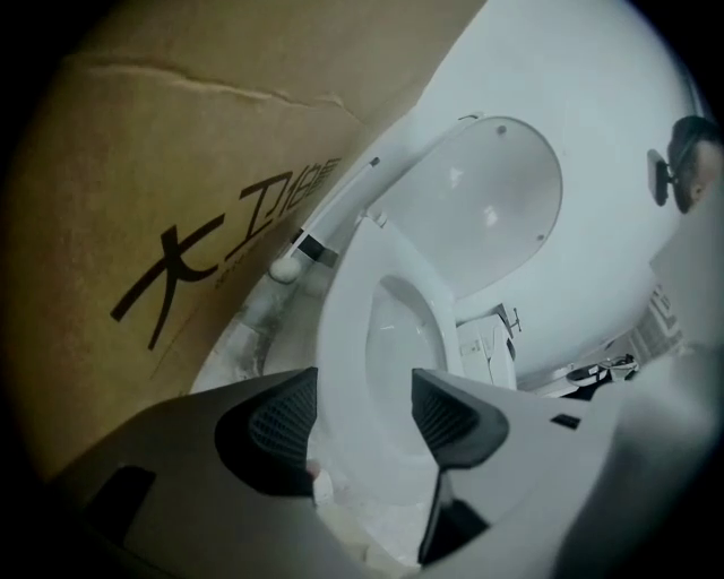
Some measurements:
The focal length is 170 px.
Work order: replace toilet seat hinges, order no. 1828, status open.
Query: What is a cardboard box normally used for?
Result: Packing and shipping goods.
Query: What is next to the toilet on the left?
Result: A large brown cardboard box is to the left of the toilet.
Query: Pixel (298, 188) is it farther from camera than the lid located at (493, 199)?
Result: No.
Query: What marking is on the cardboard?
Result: Large dark Chinese characters are printed on it.
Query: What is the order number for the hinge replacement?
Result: The order number is 1828.
